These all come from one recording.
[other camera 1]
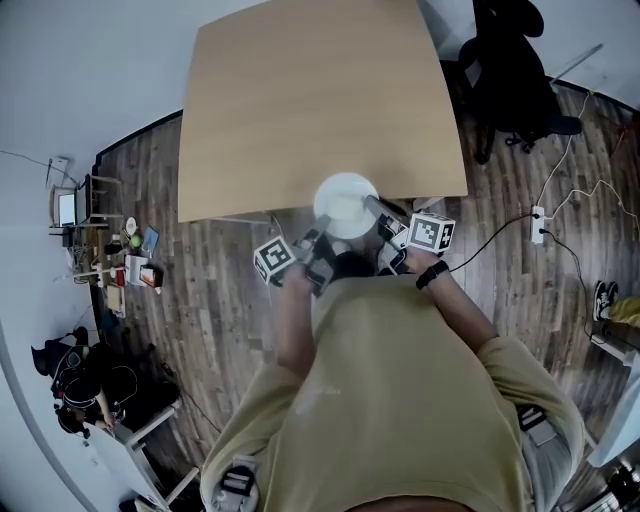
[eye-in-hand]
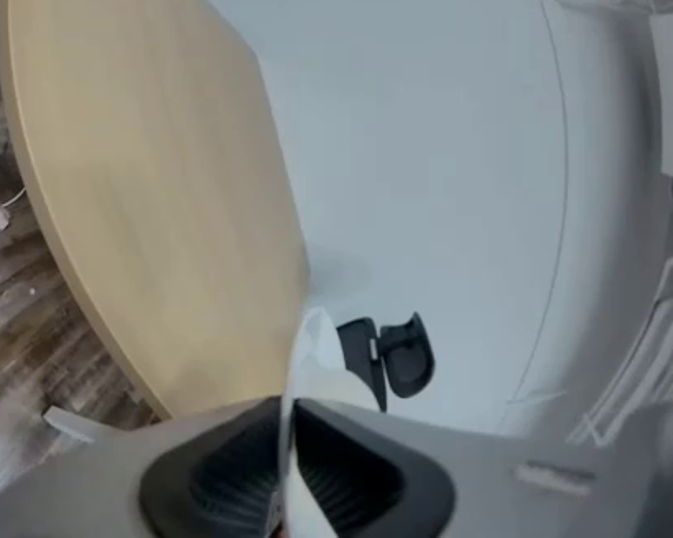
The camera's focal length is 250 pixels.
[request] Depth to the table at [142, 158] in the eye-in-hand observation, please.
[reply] 8.4 inches
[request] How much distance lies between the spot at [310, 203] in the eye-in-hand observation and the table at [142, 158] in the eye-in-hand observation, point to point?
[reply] 34.6 inches
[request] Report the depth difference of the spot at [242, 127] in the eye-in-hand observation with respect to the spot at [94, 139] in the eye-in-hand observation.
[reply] 15.8 inches
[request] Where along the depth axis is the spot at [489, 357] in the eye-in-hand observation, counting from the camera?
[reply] 59.7 inches
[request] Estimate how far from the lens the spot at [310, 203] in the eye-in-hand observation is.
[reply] 42.2 inches
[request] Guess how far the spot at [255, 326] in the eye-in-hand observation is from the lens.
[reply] 18.4 inches
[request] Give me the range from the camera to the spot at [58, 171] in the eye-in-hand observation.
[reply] 4.4 inches
